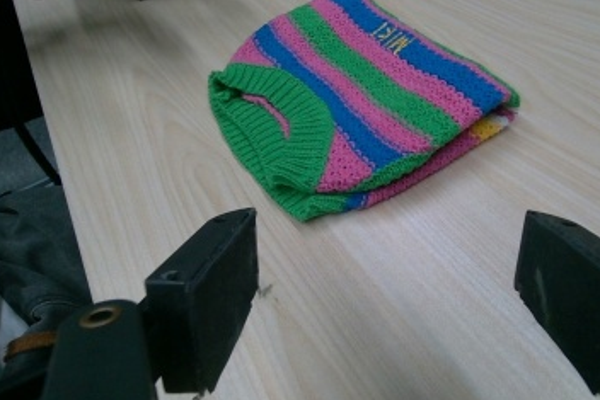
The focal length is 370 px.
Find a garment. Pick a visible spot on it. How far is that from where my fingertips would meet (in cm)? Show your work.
Where the fingertips would meet: at (379, 223), depth ≈ 11.2 cm
Garment: at (351, 106), depth ≈ 20.2 cm
Forward = object depth - fingertip depth = 20.2 - 11.2 = 9.0 cm
Right of the fingertips ≈ -0.8 cm
Down from the fingertips ≈ -5.9 cm
Distance = √(forward² + right² + down²) = √(9.0² + (-0.8)² + (-5.9)²) = 10.8 cm
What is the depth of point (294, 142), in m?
0.189
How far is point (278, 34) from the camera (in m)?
0.249
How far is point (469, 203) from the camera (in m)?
0.175
